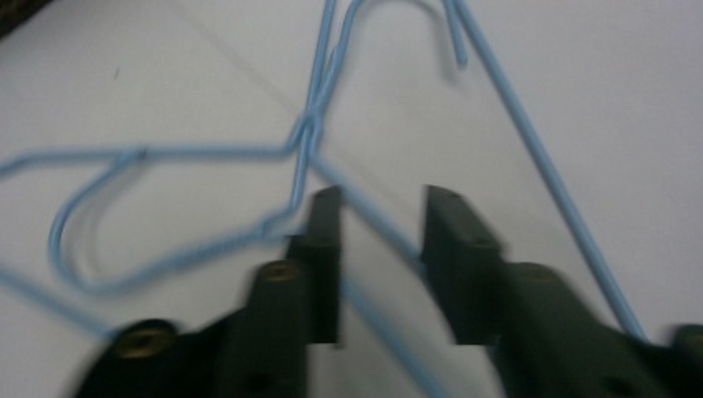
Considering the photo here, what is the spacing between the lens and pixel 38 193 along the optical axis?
164mm

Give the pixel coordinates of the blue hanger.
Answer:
(206,153)

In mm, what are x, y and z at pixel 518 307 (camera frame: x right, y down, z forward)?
(28, 18, 60)

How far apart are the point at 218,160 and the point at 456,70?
0.113m

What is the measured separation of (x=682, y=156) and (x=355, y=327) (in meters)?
0.142

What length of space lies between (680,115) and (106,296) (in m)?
0.243

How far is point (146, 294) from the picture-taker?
145mm

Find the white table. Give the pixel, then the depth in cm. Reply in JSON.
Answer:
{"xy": [166, 75], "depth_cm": 17.6}

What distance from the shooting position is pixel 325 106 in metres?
0.162

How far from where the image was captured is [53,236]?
0.156 metres

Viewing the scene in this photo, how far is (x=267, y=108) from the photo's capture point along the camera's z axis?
16.5cm

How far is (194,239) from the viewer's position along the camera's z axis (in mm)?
150

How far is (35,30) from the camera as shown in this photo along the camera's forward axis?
19.4 cm

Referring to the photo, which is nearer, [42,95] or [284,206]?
[284,206]

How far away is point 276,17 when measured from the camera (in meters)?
0.180

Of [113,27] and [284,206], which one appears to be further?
[113,27]

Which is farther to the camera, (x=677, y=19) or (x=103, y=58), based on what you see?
(x=103, y=58)

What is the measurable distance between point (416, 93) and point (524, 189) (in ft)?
0.199

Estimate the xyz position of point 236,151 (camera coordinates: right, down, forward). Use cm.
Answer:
(-5.1, -2.1, 16.0)
